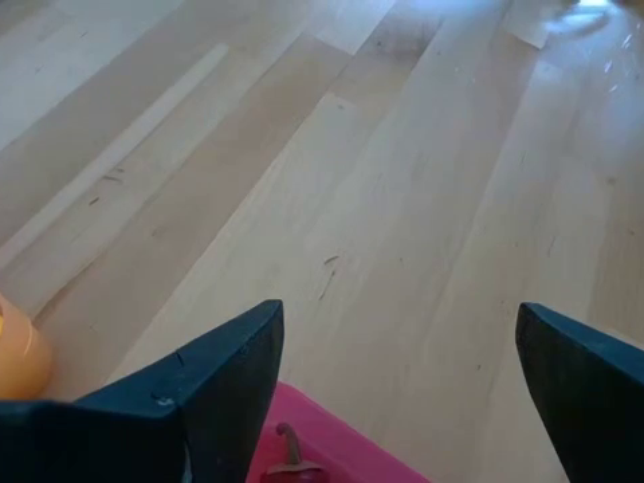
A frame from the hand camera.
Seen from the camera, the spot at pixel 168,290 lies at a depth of 25.1 cm.
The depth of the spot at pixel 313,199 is 29.0 cm.
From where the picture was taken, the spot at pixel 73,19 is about 33.1 cm away.
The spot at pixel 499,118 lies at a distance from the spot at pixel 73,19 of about 33.5 cm.
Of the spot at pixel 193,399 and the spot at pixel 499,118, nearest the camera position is the spot at pixel 193,399.
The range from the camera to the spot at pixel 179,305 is 24.8 cm.
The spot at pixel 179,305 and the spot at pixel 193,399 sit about 19.4 cm from each other.
